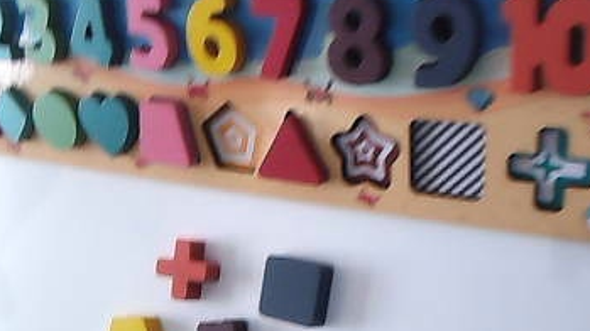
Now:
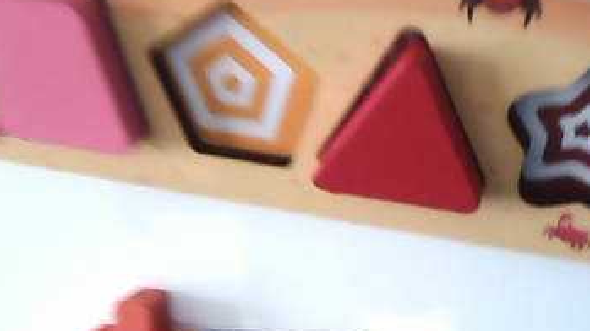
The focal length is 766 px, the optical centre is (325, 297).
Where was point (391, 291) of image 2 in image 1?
[301, 237]
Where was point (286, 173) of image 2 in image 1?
[252, 175]
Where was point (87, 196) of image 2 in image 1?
[177, 198]
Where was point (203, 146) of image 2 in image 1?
[221, 165]
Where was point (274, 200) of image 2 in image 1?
[250, 192]
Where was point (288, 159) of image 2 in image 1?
[253, 169]
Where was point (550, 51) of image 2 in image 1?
[339, 115]
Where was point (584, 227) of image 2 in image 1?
[370, 194]
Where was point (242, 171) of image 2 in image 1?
[237, 178]
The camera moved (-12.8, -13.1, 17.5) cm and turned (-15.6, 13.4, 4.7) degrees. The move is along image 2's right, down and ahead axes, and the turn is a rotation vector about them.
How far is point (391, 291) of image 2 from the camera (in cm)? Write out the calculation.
In image 1: (301, 237)
Lens distortion: small
Corrected for the turn = (301, 237) rotated by (15.6, -13.4, -4.7) degrees = (94, 20)
Disparity in x = 94 − 391 = -297 px
Pixels from centre = 94 − 325 = -231 px
Depth = (focal length × move right − pixels from centre × move ahead) ÷ disparity = (766 × (-12.8) − (-231) × 17.5) ÷ (-297) = (-9804.8 − (-4042.5)) ÷ (-297) = -5762.3 ÷ (-297) = 19.4 cm
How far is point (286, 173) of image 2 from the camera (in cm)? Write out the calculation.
In image 1: (252, 175)
Lens distortion: small
Corrected for the turn = (252, 175) rotated by (15.6, -13.4, -4.7) degrees = (26, -54)
Disparity in x = 26 − 286 = -260 px
Pixels from centre = 26 − 325 = -299 px
Depth = (focal length × move right − pixels from centre × move ahead) ÷ disparity = (766 × (-12.8) − (-299) × 17.5) ÷ (-260) = (-9804.8 − (-5232.5)) ÷ (-260) = -4572.3 ÷ (-260) = 17.6 cm
